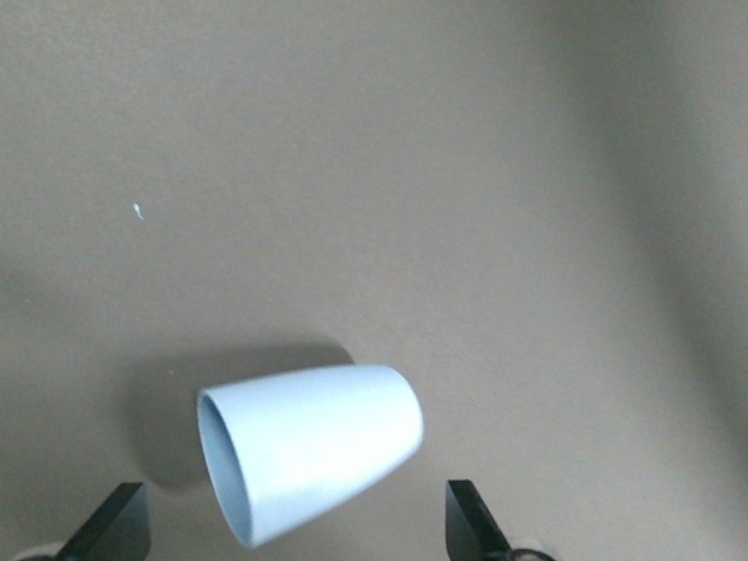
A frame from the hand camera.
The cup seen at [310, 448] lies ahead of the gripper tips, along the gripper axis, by 69mm.
